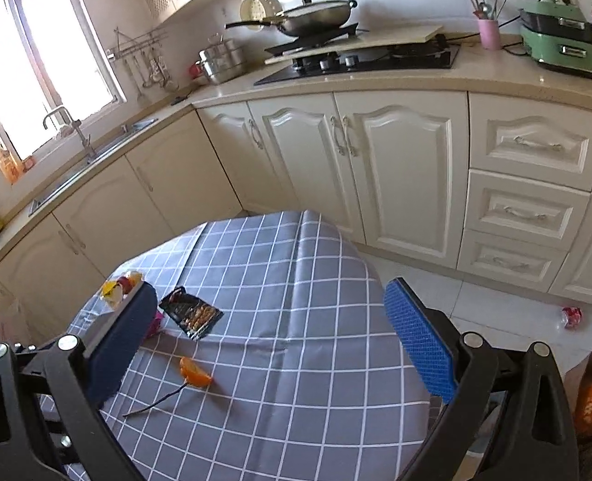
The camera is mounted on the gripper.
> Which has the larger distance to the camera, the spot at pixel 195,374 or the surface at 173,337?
surface at 173,337
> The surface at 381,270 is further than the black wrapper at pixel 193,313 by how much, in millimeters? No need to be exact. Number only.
836
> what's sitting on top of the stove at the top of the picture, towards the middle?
a metal frying pan with a lid
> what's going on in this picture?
a two-fingered gripper is held over a table with a checked grey-blue cloth and a few bits of litter on it, in a kitchen with cream cabinets, a sink and a stove.
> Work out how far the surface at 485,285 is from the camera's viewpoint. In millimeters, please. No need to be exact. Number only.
941
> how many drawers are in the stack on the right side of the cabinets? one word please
three
